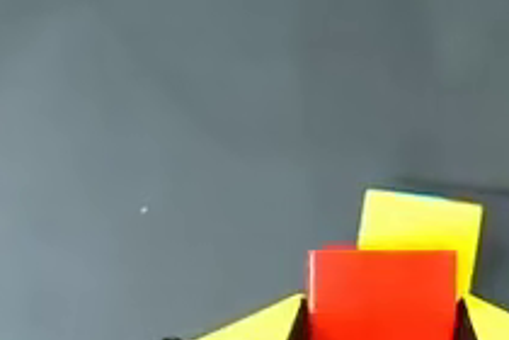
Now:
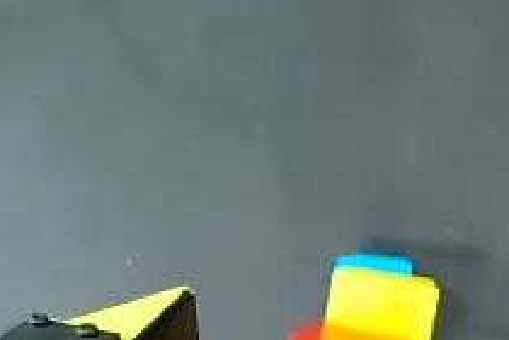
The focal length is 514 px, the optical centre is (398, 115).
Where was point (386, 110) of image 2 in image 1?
[417, 49]
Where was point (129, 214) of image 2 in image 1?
[149, 170]
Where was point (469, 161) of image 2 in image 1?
[505, 100]
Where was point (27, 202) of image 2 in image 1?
[44, 165]
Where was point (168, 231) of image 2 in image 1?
[189, 185]
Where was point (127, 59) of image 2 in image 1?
[146, 12]
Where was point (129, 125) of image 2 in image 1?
[149, 77]
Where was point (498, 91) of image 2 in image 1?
out of view
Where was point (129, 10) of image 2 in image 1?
out of view
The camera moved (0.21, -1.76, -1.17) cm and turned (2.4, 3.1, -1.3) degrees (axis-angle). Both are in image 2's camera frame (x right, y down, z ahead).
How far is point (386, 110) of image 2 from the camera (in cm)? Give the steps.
Same point in image 1: (417, 49)
Lens distortion: small
With the camera's turn undone = (417, 49) rotated by (-2.4, -3.1, 1.3) degrees = (390, 71)
Shift in y = 71 - 110 = -39 px
Pixels from centre = 71 - 115 = -44 px
Depth = (focal length * move down - pixels from centre * move ahead) / shift = (514 * (-1.76) - (-44) * (-1.17)) / (-39) = (-904.64 - 51.48) / (-39) = -956.12 / (-39) = 24.5 cm
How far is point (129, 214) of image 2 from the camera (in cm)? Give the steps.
Same point in image 1: (149, 170)
Lens distortion: too large to triangulate
Estimated depth ≈ 23.6 cm
